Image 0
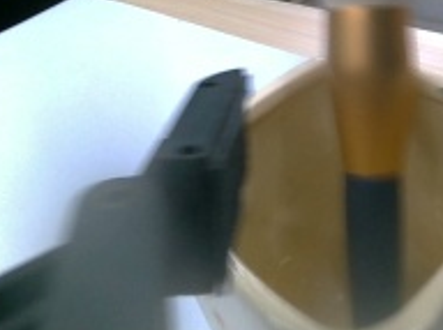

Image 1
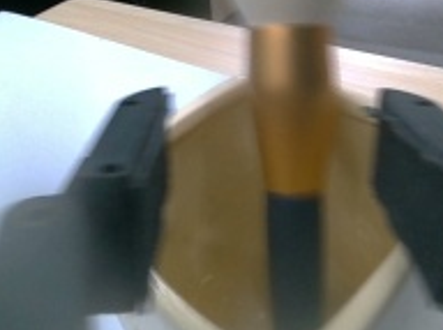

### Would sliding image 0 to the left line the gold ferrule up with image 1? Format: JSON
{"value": "yes"}

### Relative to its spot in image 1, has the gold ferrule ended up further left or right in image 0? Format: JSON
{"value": "right"}

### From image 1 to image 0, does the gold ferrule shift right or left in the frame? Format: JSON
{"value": "right"}

